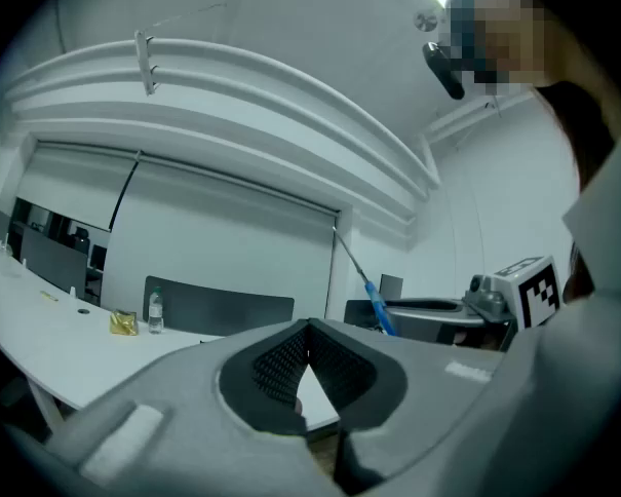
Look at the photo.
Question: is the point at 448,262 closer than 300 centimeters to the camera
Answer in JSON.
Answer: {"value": true}

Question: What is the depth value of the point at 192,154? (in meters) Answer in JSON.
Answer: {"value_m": 0.820}

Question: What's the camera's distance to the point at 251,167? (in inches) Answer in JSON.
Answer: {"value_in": 38.3}

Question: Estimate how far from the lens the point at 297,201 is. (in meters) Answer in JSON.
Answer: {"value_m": 1.286}

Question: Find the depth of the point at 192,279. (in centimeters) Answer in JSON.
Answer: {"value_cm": 88.7}

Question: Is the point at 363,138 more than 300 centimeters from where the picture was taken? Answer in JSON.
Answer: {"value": false}

